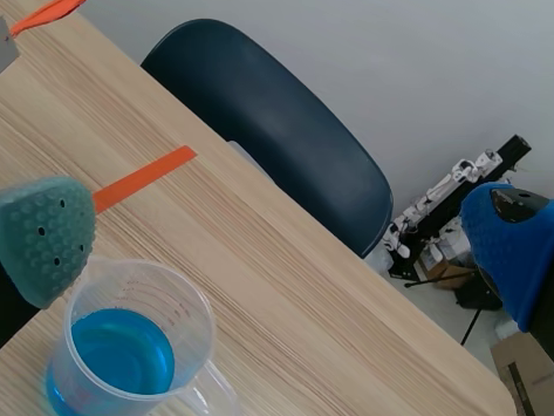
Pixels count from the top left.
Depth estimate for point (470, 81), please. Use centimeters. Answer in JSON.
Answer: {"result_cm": 149.3}
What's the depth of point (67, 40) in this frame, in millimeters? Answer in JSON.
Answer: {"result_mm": 576}
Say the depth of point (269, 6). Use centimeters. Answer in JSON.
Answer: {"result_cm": 117.7}
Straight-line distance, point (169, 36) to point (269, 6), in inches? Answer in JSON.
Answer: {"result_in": 22.7}
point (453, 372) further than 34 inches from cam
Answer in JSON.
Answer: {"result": false}
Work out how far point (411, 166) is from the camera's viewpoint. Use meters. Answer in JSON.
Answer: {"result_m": 1.763}
